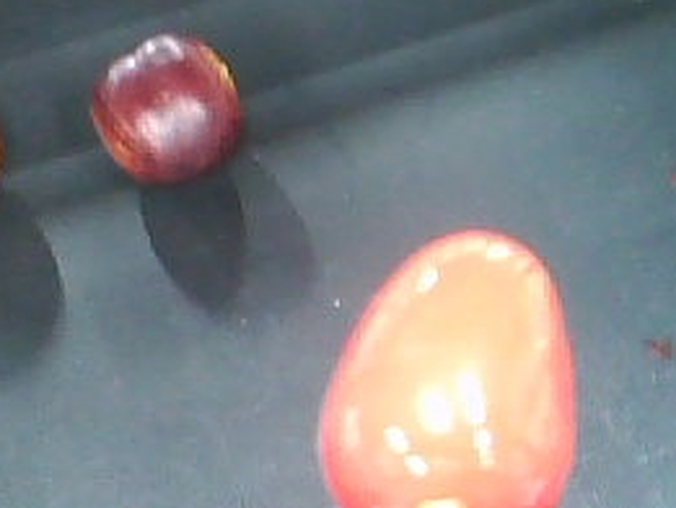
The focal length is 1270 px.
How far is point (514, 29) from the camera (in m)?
0.624
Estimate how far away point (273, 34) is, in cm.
62.9
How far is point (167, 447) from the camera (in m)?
0.490
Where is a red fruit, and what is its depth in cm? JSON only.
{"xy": [167, 107], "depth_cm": 53.1}
